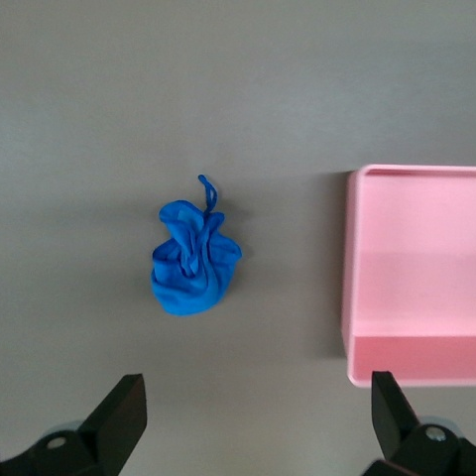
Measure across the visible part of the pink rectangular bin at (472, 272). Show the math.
Real size ≈ 25.5 cm
Edge pixels: (470, 168), (470, 384)
Size in pixels = 384 - 168 = 216 px
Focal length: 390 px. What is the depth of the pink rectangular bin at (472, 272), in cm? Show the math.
Distance = focal length · real size / size in pixels = 390 · 25.5 / 216 = 46.0 cm
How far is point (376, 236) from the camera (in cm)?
48.8
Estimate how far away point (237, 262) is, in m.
0.494
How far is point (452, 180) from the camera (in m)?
0.473
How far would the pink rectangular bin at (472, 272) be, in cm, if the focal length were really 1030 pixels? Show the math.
Distance = focal length · real size / size in pixels = 1030 · 25.5 / 216 = 121.6 cm
